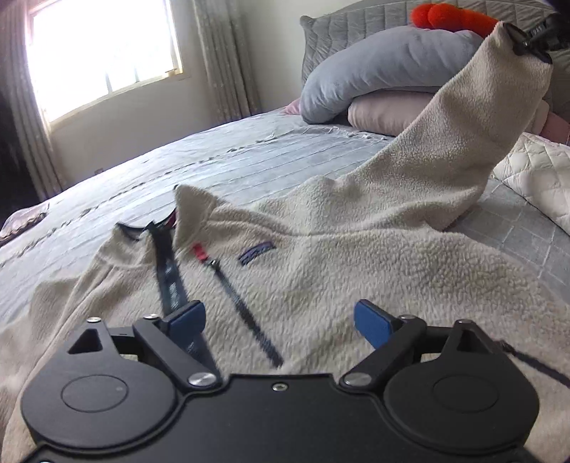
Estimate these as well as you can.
Operator: Please compare the surface at (x=139, y=72) and the surface at (x=206, y=256) and say which is nearer to the camera. Tell me briefly.
Robot: The nearer one is the surface at (x=206, y=256).
Operator: Report the point-to-point distance between the surface at (x=254, y=256) and the surface at (x=395, y=206). Tell me briefly.
Robot: Roughly 7.2 inches in a straight line.
Operator: how far away is the surface at (x=395, y=206) from the camera in this shot
Tell me briefly.
Robot: The camera is 12.2 inches from the surface at (x=395, y=206).
Operator: Check whether the distance from the camera to the surface at (x=456, y=269) exceeds 20 inches. (Y/N)
Robot: N
